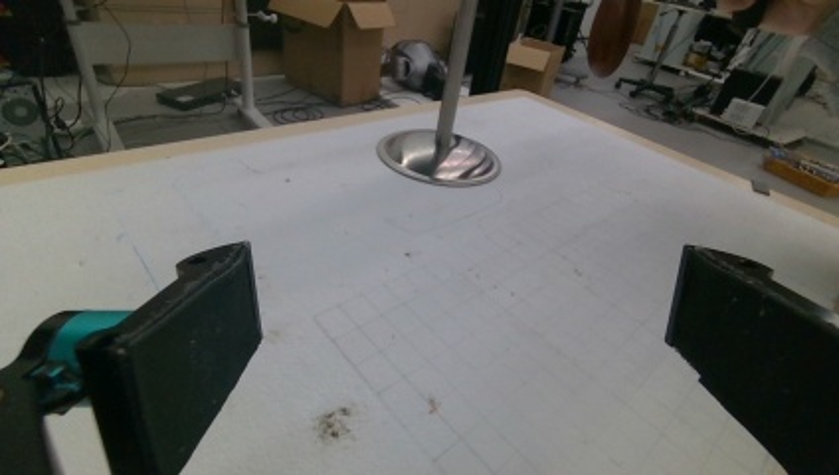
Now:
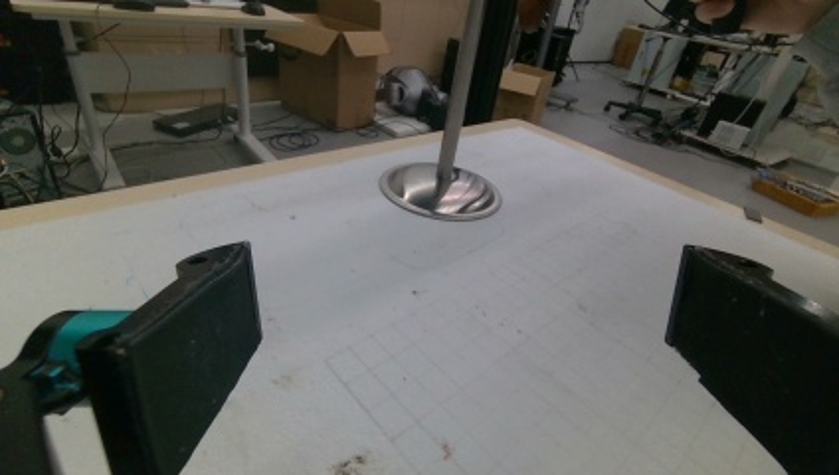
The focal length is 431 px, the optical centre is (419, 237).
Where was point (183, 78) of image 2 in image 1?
[185, 49]
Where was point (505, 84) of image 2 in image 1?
[512, 58]
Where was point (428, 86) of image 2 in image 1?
[435, 60]
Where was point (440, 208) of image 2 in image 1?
[438, 174]
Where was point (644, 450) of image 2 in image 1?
[632, 409]
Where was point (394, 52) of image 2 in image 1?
[400, 25]
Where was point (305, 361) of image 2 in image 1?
[294, 317]
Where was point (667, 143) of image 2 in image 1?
[678, 121]
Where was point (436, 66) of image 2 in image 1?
[443, 40]
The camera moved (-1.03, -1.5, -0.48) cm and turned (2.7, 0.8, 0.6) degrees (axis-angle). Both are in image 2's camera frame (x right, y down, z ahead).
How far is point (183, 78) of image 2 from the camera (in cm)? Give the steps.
Match in image 1: (185, 49)
Lens distortion: small
Without the rotation = (185, 49) rotated by (-2.7, -0.8, -0.6) degrees = (180, 74)
Shift in y = 74 − 78 = -4 px, too small to triangulate
Depth by eye ≈ 181.0 cm
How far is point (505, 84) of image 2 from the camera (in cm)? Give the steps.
Match in image 1: (512, 58)
Lens distortion: small
Without the rotation = (512, 58) rotated by (-2.7, -0.8, -0.6) degrees = (502, 81)
Shift in x = 502 − 505 = -3 px, too small to triangulate
Depth by eye ≈ 275.8 cm
